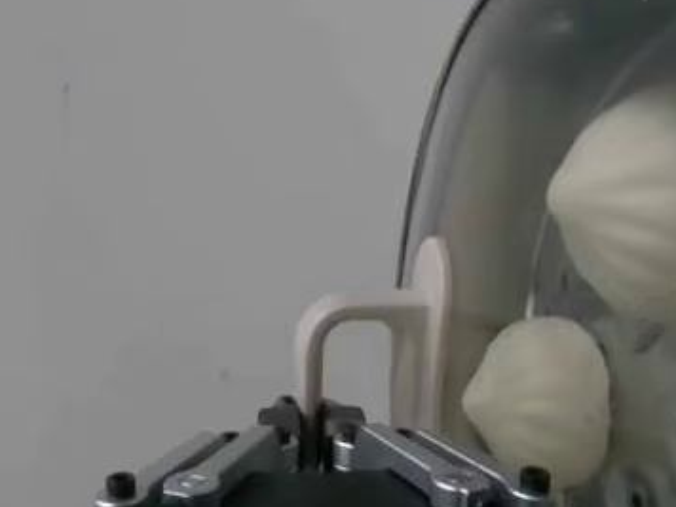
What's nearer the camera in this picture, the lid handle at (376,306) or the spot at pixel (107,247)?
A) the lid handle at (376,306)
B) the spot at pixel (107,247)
A)
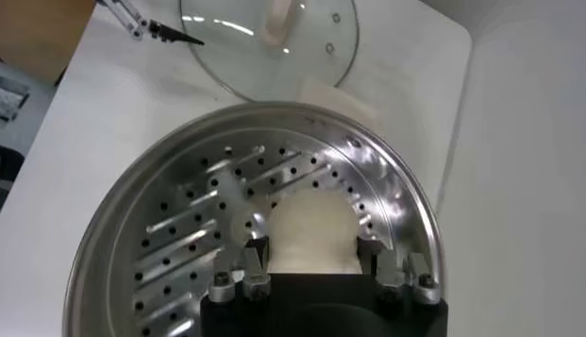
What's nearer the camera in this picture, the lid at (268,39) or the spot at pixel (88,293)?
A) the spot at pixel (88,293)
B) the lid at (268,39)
A)
